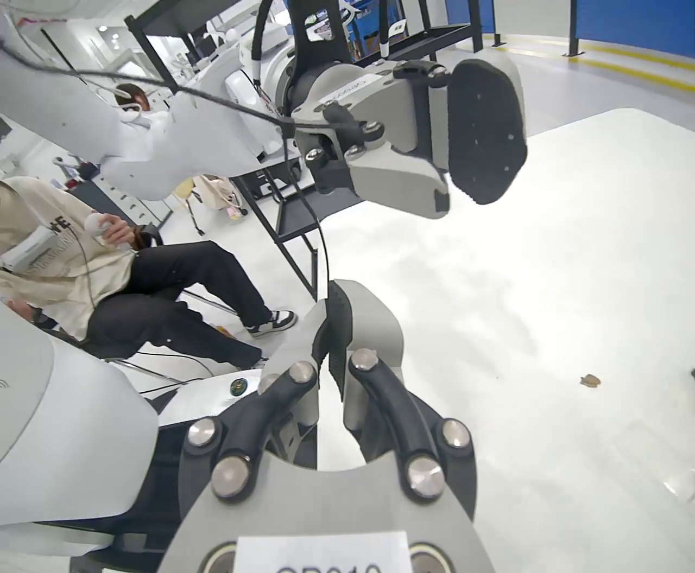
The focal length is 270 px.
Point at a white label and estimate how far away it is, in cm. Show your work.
Pixel: (362, 552)
Edge pixels: (236, 552), (409, 552)
Size in pixels = 409 − 236 = 173 px
Physical size ≈ 3.2 cm
Depth = focal length × physical size / size in pixels = 270 × 3.2 / 173 = 5.0 cm
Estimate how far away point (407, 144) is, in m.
0.149
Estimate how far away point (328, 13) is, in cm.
15.8
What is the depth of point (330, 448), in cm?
24.0
